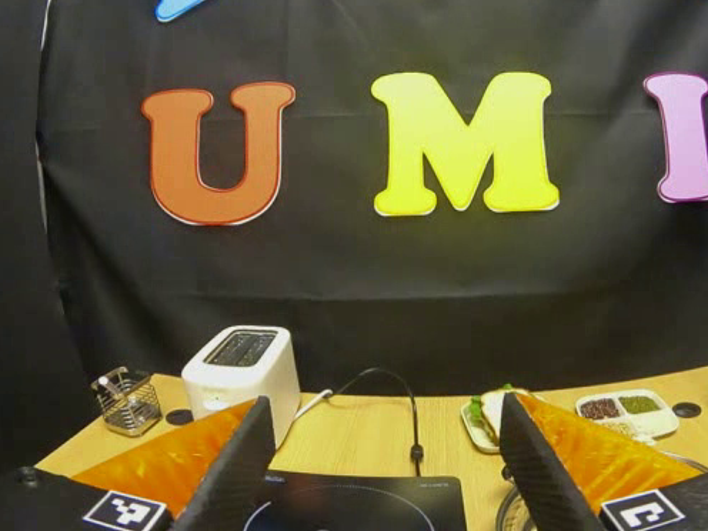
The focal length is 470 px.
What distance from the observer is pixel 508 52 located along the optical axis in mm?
730

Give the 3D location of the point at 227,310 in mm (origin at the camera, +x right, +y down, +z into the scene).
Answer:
(-244, 103, 857)

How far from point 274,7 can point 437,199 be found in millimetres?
530

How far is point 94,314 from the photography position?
2.865ft

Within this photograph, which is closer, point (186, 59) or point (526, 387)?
point (186, 59)

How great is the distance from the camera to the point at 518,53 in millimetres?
728

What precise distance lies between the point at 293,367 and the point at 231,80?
0.596m

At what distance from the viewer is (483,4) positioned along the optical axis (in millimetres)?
710

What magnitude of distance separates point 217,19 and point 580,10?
2.402 ft

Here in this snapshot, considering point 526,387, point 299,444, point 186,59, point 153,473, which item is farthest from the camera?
point 526,387

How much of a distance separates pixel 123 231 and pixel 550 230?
0.823m

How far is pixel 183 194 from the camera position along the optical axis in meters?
0.814

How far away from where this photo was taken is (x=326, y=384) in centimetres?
88.4

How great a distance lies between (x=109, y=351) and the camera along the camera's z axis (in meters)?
0.894

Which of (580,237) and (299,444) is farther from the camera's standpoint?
(580,237)

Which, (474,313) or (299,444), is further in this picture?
(474,313)

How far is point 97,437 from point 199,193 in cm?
52.9

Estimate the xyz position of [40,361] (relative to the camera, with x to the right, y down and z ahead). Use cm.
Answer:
(-64.9, 25.0, 76.2)

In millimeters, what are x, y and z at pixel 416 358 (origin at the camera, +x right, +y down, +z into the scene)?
(116, 207, 860)

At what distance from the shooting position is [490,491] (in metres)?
0.519

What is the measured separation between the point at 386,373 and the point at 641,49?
89.8cm

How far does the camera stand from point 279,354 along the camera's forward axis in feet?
2.153

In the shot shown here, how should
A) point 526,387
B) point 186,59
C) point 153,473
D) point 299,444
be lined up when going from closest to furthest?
point 153,473
point 299,444
point 186,59
point 526,387
